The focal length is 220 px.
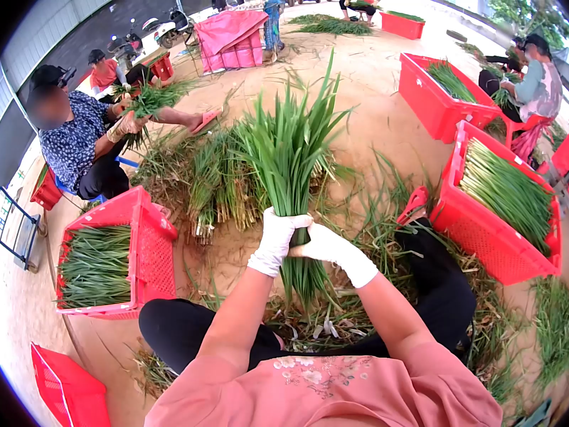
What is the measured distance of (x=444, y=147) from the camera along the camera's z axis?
0.916 m

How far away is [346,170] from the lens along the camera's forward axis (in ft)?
3.011

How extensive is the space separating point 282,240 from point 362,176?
648 millimetres

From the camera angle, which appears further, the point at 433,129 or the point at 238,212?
the point at 433,129

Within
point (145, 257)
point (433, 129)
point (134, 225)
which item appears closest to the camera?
point (134, 225)

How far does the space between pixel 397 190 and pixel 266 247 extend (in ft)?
2.299

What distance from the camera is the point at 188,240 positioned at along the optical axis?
866 millimetres

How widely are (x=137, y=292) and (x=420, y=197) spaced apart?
1.000 m

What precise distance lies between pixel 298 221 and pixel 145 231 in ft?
2.008

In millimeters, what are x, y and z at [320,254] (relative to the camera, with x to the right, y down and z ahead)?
(67, 75, 396)

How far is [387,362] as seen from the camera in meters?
0.227

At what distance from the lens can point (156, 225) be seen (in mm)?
743

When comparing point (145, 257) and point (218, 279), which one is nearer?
point (145, 257)

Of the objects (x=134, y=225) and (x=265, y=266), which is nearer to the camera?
(x=265, y=266)

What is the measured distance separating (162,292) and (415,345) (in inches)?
30.31

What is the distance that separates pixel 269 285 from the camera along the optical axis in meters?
0.387

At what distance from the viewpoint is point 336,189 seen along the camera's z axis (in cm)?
87.8

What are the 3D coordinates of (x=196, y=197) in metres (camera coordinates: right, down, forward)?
(-0.363, -0.065, 0.854)

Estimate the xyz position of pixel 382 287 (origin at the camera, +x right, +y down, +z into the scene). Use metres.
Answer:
(0.168, 0.128, 0.335)

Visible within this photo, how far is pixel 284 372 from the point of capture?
247 mm

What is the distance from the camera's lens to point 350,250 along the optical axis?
391 millimetres

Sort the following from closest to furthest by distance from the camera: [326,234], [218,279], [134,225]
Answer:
[326,234], [134,225], [218,279]

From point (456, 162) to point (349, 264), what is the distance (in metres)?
0.506
